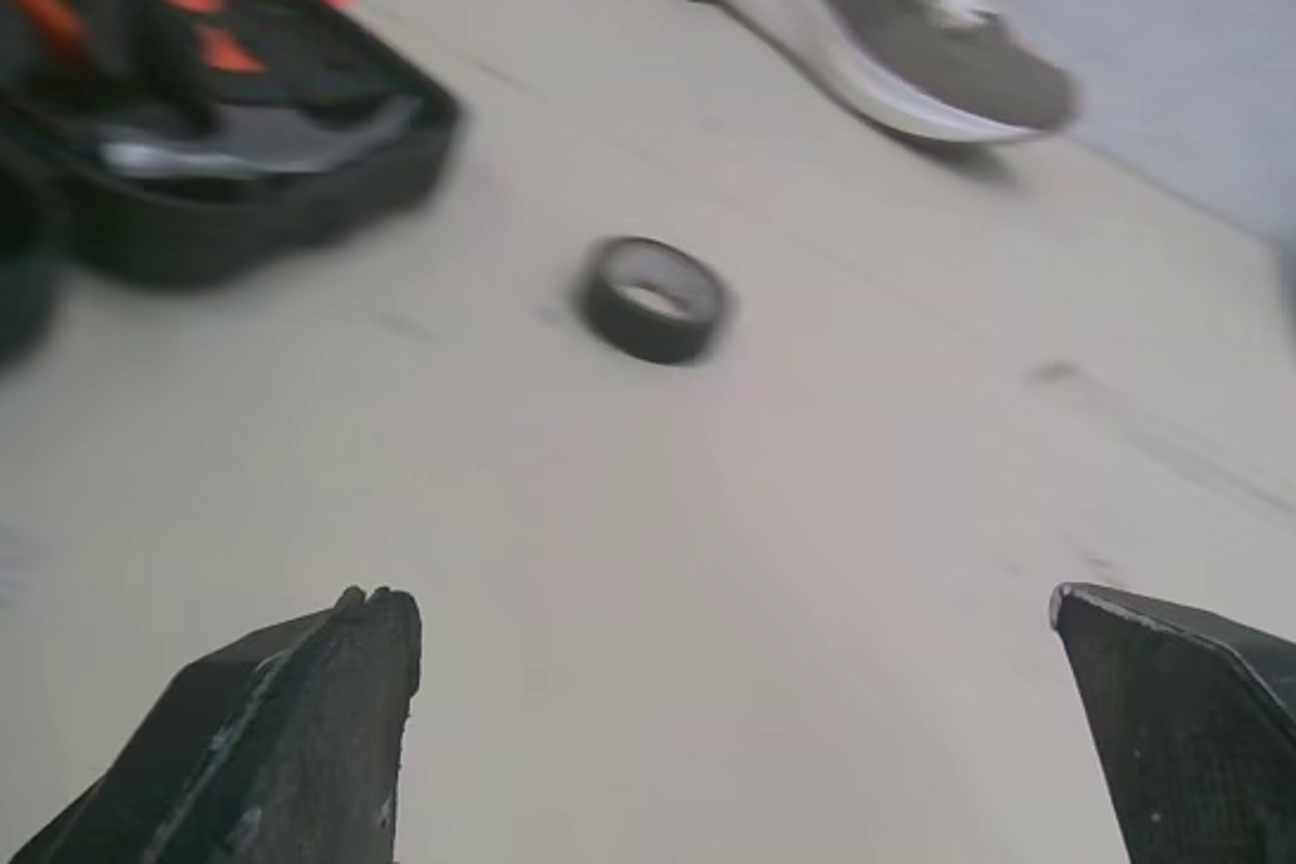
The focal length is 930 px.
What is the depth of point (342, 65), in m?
0.274
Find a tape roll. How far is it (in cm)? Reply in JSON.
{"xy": [655, 301], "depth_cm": 27.5}
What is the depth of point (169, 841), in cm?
5.7
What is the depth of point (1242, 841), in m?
0.069
